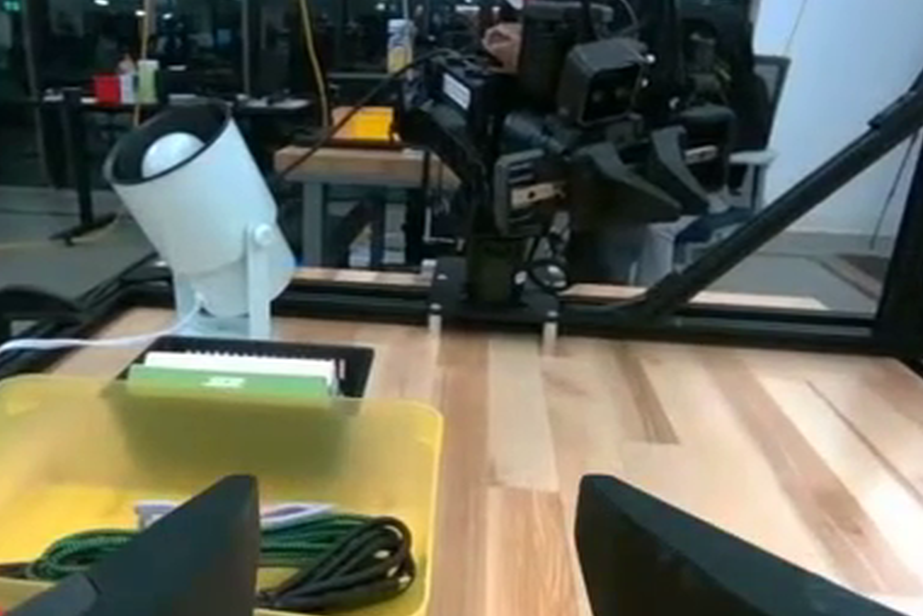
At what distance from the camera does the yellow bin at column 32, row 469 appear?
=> 46.5cm
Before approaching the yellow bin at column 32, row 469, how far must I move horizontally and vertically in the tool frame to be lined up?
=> 20.1cm to the left and 15.5cm down
